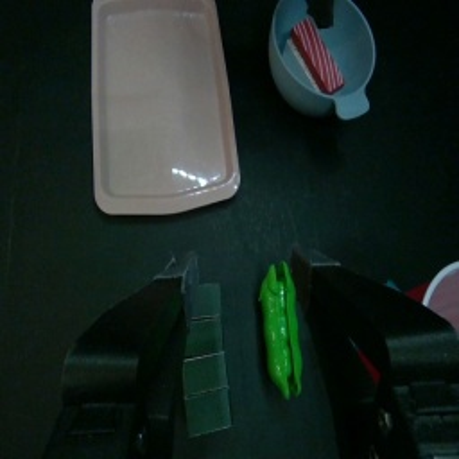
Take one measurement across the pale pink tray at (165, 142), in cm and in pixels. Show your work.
True span ≈ 13.4 cm
Edges: (94, 108), (230, 104)
Span in the image = sqrt((230 - 94)^2 + (108 - 104)^2) = 136 px
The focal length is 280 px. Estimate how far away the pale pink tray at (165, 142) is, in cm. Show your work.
Distance from the camera = focal length * true span / span in the image = 280 * 13.4 / 136 = 27.6 cm
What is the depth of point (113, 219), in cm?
25.2
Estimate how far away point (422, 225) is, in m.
0.303
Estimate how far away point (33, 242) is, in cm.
23.7
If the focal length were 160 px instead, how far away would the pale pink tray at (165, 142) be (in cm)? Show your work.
Distance from the camera = focal length * true span / span in the image = 160 * 13.4 / 136 = 15.8 cm
